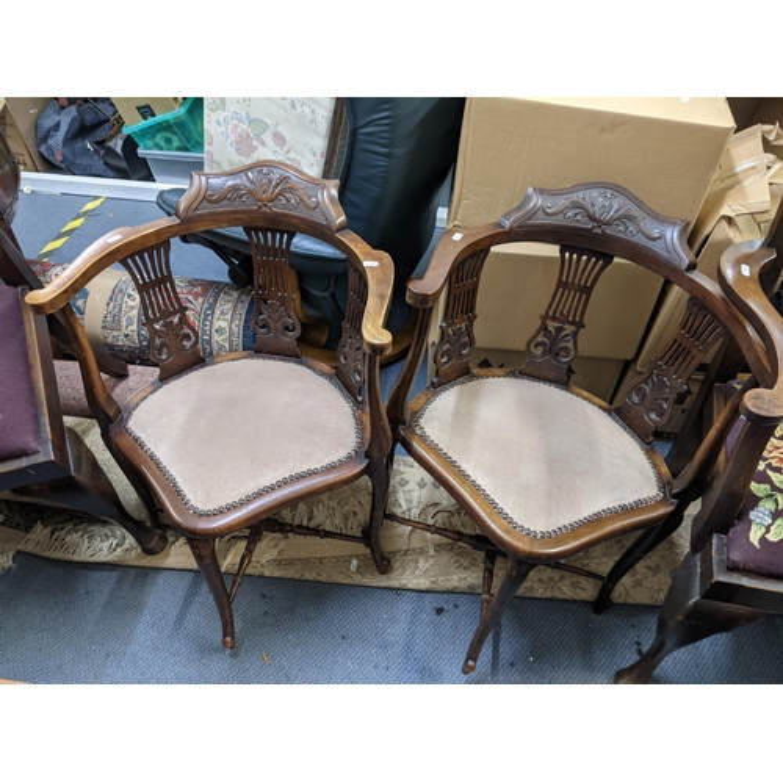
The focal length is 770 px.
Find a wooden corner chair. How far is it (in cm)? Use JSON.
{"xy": [259, 392], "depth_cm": 134.4}
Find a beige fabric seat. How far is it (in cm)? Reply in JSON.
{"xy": [539, 451], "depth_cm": 127.1}
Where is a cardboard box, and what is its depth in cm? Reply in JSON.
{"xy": [588, 151], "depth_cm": 130.3}
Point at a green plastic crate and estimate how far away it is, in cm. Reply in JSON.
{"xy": [173, 129], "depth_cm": 221.0}
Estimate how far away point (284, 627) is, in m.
1.491
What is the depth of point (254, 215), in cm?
130.7
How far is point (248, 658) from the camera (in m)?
1.452
